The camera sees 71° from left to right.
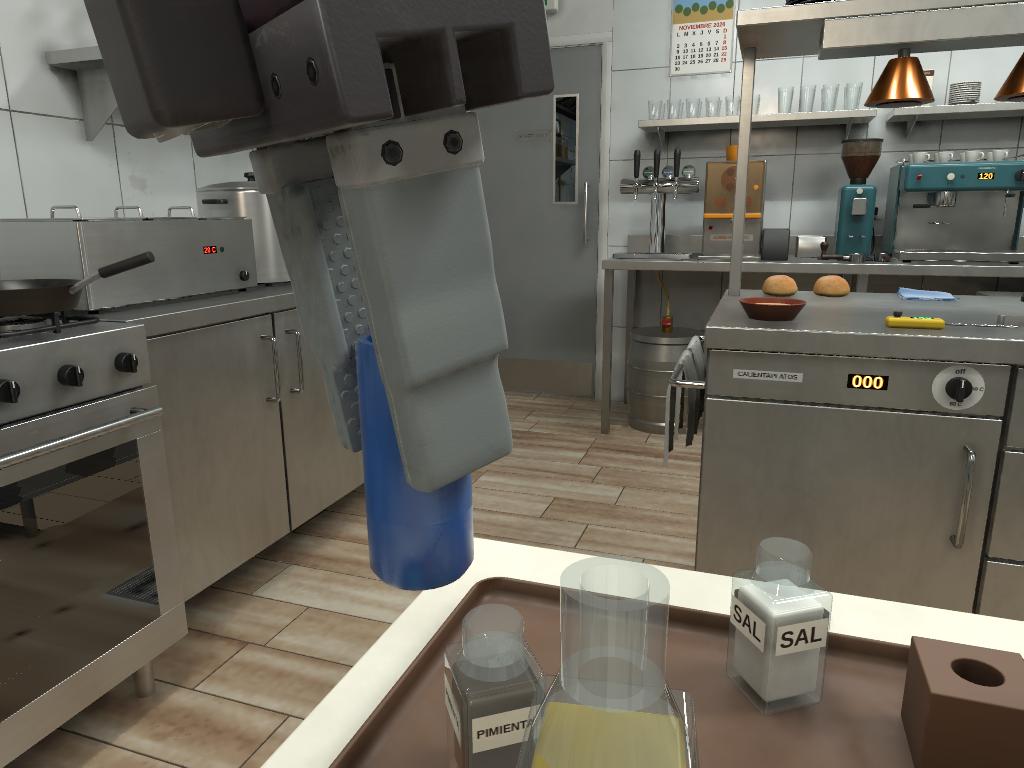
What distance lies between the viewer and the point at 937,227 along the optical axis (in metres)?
3.208

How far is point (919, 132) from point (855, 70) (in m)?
0.434

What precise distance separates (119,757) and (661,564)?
1.542 meters

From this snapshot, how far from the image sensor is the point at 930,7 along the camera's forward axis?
1.455 meters

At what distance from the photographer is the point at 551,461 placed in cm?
324.8

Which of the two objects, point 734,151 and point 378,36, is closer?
point 378,36

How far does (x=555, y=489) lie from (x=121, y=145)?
197.4cm

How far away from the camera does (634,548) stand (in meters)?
2.401

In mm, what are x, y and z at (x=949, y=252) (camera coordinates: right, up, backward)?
(1864, 560, -3034)

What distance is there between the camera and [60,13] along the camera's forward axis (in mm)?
2073

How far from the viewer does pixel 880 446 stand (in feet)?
4.506

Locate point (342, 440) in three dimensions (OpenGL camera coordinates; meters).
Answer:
(-0.049, -0.016, -0.205)

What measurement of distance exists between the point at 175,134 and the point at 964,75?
4137 millimetres

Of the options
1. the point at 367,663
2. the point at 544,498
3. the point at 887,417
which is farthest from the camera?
the point at 544,498

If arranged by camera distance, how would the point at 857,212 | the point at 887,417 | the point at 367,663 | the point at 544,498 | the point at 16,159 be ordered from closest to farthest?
the point at 367,663
the point at 887,417
the point at 16,159
the point at 544,498
the point at 857,212

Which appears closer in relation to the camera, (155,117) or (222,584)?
(155,117)

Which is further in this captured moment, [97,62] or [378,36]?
[97,62]

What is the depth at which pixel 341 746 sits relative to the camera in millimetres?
305

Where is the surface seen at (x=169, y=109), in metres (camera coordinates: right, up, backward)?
(-0.063, 0.051, -0.132)

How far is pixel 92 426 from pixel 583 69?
11.093 feet

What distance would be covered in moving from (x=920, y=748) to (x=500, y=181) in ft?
13.733

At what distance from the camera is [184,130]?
5.64 inches

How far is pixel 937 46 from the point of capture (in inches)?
59.52
